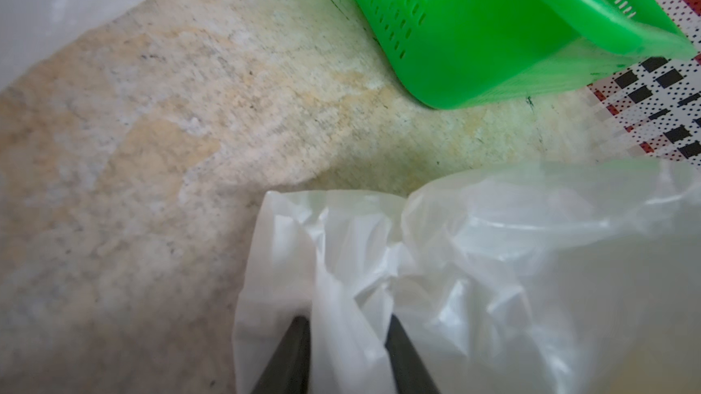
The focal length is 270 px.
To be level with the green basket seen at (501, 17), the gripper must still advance 0.078 meters.
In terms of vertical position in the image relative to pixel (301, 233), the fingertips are further down.
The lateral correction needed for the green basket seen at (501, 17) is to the right.
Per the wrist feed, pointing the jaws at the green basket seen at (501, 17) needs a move up.
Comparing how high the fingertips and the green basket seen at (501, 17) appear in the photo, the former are lower.
